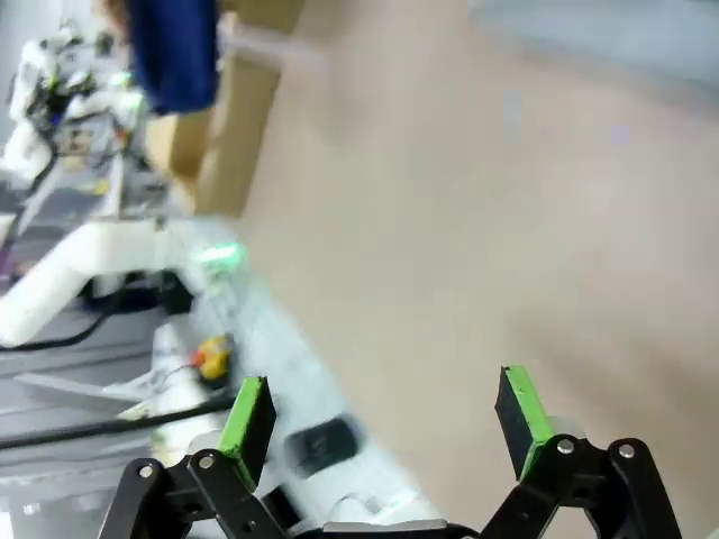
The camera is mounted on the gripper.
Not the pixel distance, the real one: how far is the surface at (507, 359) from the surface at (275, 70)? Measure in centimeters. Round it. 48 centimeters or so.
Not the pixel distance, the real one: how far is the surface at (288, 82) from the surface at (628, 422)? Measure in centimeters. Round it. 55 centimeters or so.
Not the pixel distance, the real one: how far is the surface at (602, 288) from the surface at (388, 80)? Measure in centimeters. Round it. 28 centimeters or so.
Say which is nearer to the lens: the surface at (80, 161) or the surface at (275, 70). The surface at (275, 70) is nearer the lens.
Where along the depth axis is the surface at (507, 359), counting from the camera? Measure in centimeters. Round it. Close to 31 centimeters.
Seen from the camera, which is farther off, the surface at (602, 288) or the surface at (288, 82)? the surface at (288, 82)
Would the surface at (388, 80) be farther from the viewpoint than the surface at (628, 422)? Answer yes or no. Yes.
